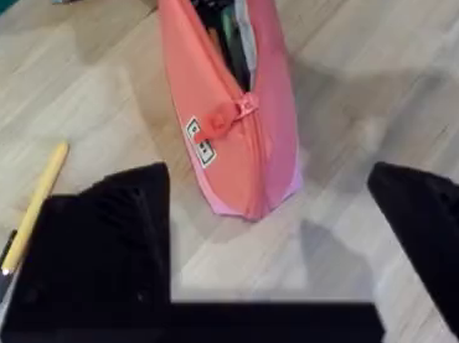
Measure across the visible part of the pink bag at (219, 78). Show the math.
Physical size ≈ 9.0 cm
Edges: (170, 86), (287, 68)
Size in pixels = sqrt((287 - 170)^2 + (86 - 68)^2) = 118 px
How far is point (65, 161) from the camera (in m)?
0.384
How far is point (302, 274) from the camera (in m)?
0.344
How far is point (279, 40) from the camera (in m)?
0.350
